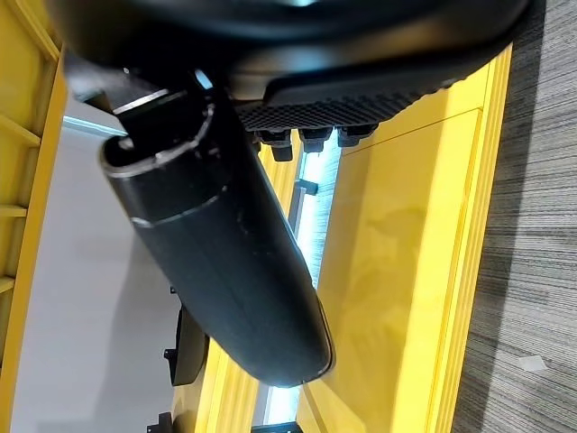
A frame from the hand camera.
Comparing the spot at [117, 71] with the spot at [465, 269], the nearer to the camera is the spot at [117, 71].
The distance between the lens and the spot at [259, 304] is seven centimetres.
When the spot at [297, 269] and the spot at [23, 188] are compared by distance to the camera, the closer is the spot at [297, 269].
The spot at [259, 304] lies at a distance from the spot at [66, 88] of about fifty-four centimetres.
By my estimate, the spot at [270, 309] is seven centimetres from the camera.
Measured in 3D, the distance from the spot at [297, 269] to the spot at [117, 71] is six centimetres.
Going straight from the spot at [23, 188] to the spot at [270, 309] covers fifty-one centimetres.
